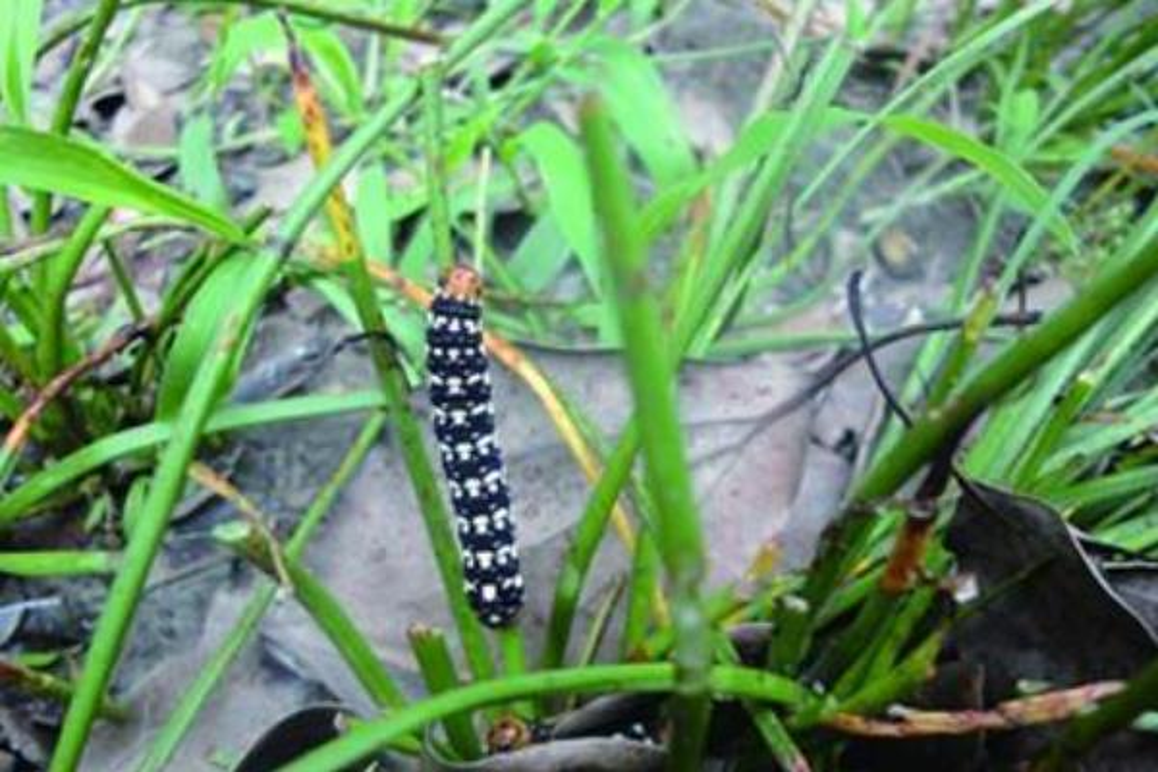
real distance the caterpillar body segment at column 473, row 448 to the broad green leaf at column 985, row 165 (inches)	3.0
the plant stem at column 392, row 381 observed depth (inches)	11.4
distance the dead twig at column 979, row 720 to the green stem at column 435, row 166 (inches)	3.9
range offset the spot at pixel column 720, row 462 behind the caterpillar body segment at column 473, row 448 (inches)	1.8
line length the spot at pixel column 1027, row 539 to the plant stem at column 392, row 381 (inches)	3.1
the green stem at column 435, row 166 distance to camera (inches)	12.1
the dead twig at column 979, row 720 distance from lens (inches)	10.5
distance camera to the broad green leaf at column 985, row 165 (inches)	11.9
